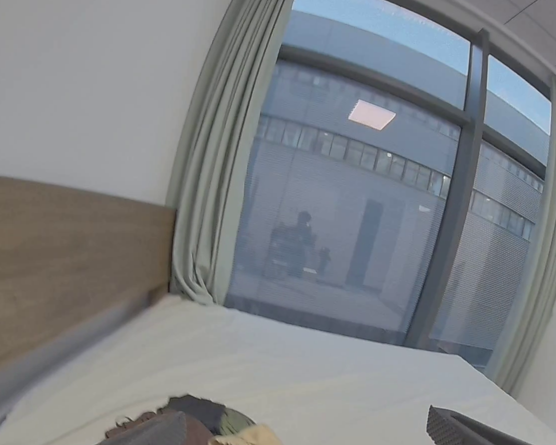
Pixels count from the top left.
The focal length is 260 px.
I'd like to know which is nearer the camera: the spot at pixel (x=407, y=327) or the spot at pixel (x=189, y=414). Tell me briefly.
The spot at pixel (x=189, y=414).
Depth of the spot at pixel (x=437, y=240) from the viewer? Tell me briefly.
About 5.1 feet from the camera.
From this vantage point, how far off is the spot at pixel (x=500, y=340)? Tell me briefly.
4.4 feet.
Who's farther from the camera here, the spot at pixel (x=363, y=325) or the spot at pixel (x=223, y=95)? Tell me briefly.
That would be the spot at pixel (x=363, y=325).
From this vantage point, how far off is the spot at pixel (x=248, y=222)? Tell me briefly.
Estimated at 5.0 feet.
